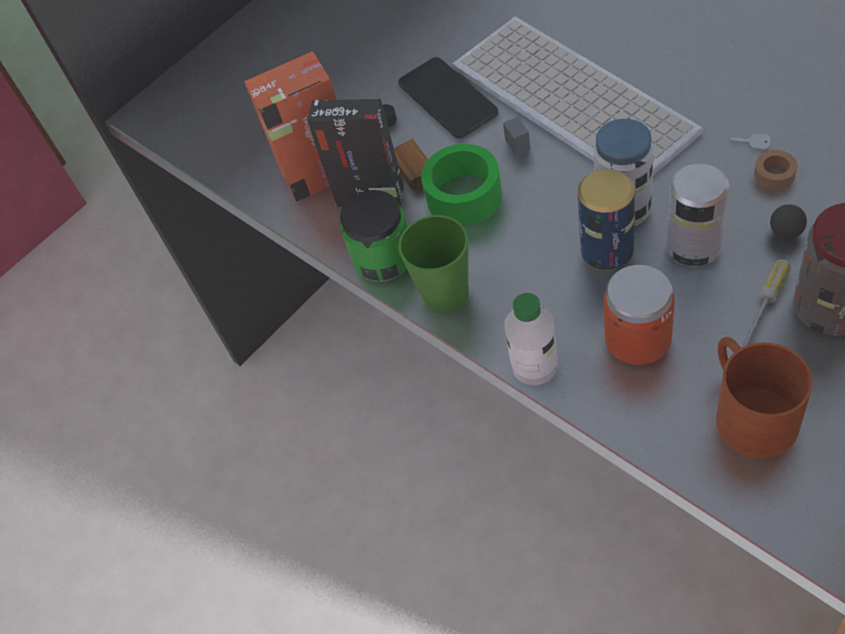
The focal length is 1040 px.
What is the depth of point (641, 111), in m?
1.417
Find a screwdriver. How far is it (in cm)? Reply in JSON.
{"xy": [770, 292], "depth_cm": 122.3}
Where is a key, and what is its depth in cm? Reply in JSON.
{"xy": [756, 141], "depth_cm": 137.4}
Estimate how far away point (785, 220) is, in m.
1.253
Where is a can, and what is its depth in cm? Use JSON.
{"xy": [696, 214], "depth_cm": 119.6}
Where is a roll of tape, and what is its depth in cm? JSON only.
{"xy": [776, 160], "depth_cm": 134.3}
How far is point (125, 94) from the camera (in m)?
1.609
